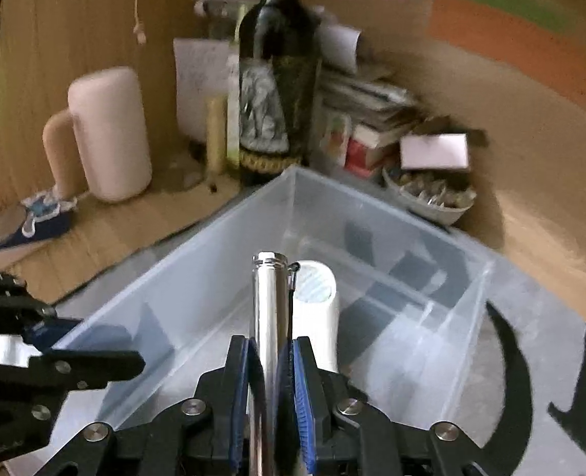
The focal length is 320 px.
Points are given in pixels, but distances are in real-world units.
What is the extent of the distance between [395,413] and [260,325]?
126mm

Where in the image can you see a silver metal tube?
[270, 340]

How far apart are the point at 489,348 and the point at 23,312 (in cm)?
31.8

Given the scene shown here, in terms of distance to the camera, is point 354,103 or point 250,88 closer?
point 250,88

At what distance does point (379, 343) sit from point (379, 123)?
0.203 metres

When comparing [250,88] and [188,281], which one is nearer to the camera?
[188,281]

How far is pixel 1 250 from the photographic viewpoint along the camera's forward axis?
225 millimetres

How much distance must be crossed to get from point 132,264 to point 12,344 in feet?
0.433

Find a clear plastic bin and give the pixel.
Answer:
(393, 217)

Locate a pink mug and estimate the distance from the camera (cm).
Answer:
(111, 135), 28.1 cm

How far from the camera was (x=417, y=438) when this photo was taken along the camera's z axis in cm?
6.6

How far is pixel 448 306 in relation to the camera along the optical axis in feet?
0.702

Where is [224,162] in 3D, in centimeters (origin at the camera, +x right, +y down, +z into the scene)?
(-8.5, -9.7, 38.7)

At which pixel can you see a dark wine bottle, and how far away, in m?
(275,84), 0.248 m

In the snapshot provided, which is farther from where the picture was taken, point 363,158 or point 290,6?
point 363,158

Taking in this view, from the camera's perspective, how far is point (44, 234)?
10.36 inches

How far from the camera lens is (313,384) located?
8.8cm

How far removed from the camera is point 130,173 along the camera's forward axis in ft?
1.054

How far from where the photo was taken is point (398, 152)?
0.333 meters

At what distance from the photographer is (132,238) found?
29.2 cm

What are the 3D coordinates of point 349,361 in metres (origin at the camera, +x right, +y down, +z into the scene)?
(0.039, 0.082, 0.201)
